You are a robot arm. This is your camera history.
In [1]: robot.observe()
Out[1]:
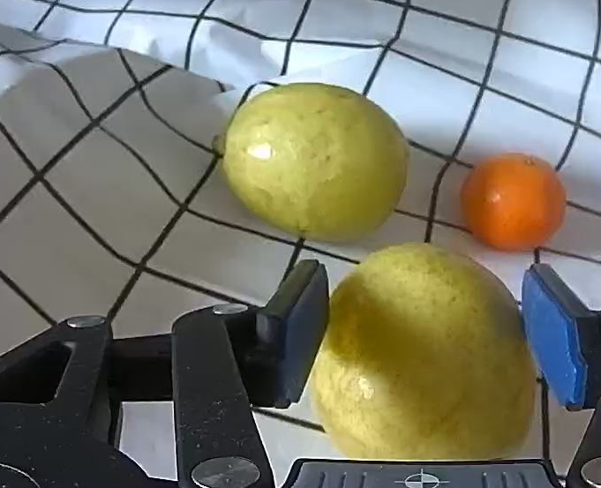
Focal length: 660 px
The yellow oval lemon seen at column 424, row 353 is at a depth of 142 millimetres.
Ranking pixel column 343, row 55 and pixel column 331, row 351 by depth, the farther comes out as pixel column 343, row 55.
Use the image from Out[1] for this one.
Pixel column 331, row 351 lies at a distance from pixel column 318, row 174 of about 82 millimetres.
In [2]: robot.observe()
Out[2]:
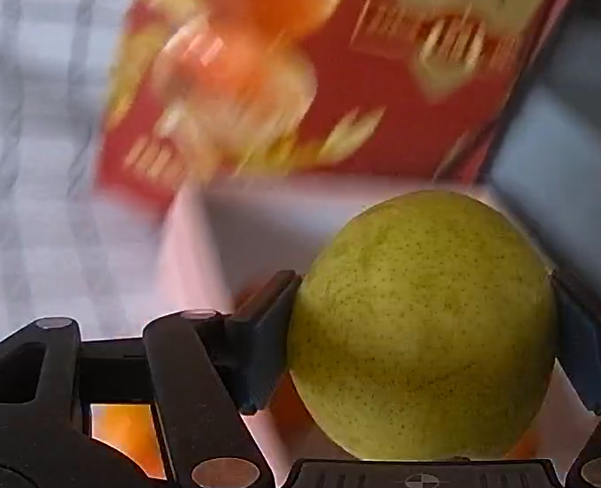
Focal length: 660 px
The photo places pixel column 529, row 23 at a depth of 359 millimetres.
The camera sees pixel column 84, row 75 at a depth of 402 millimetres.
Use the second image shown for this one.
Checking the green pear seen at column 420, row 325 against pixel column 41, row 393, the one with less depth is pixel column 41, row 393.
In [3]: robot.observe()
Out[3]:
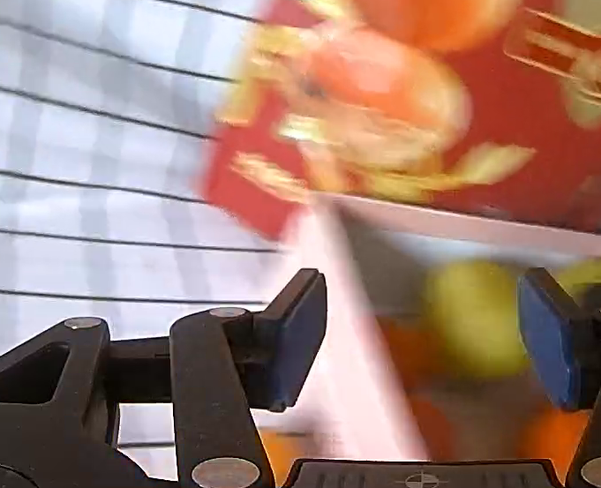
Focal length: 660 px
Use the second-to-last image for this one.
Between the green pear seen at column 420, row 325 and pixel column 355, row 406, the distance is 21 millimetres.
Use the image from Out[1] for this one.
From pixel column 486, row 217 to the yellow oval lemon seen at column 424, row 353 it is 126 millimetres.
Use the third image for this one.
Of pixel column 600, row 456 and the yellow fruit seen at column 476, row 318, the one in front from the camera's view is pixel column 600, row 456.
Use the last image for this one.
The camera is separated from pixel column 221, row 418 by 78 millimetres.
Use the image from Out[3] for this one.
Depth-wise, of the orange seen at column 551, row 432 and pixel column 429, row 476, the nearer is pixel column 429, row 476.
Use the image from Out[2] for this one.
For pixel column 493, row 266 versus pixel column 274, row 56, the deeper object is pixel column 274, row 56.
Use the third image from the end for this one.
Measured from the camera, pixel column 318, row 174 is 221 millimetres away.
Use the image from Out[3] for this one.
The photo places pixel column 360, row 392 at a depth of 228 millimetres.
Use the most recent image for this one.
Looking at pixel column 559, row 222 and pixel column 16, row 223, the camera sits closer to pixel column 16, row 223.
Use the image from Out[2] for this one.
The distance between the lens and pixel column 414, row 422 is 118 millimetres.
